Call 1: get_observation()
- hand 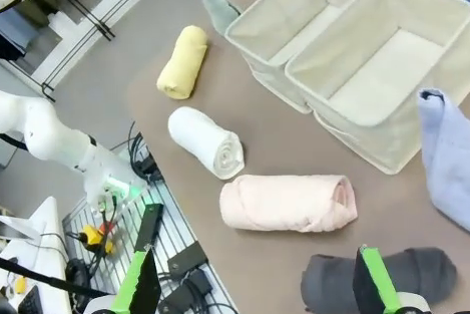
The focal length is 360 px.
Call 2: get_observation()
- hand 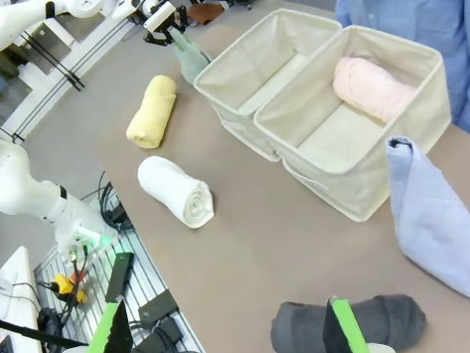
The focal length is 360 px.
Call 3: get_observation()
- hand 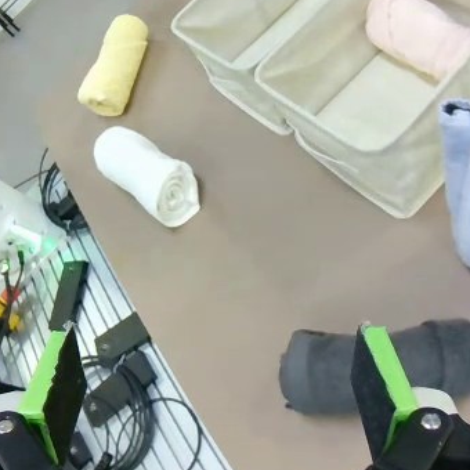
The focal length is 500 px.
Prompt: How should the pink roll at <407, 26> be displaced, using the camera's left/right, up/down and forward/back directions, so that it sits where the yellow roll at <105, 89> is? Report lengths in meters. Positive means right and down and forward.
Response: (-0.441, +0.019, +0.303)

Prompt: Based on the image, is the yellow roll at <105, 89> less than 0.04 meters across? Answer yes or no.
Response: no

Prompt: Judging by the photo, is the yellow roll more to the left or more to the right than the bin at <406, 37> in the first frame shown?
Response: left

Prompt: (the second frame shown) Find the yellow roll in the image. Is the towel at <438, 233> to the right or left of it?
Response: right

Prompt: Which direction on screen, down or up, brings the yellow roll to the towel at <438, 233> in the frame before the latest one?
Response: down

